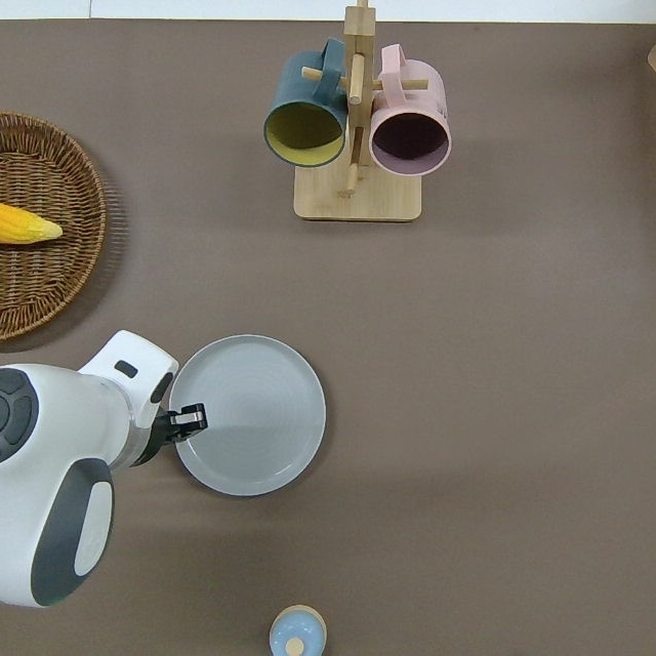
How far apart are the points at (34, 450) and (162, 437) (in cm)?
21.1
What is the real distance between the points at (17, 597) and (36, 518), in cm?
5.8
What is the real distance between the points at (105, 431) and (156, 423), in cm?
11.1
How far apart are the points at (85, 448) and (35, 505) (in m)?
0.056
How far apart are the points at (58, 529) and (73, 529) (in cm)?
1.0
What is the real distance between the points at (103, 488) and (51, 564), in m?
0.064
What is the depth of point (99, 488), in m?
0.547
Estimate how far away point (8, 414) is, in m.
0.491
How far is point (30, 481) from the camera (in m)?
0.499
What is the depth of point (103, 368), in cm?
64.1
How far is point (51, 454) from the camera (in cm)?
50.9
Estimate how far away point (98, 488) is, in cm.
54.7
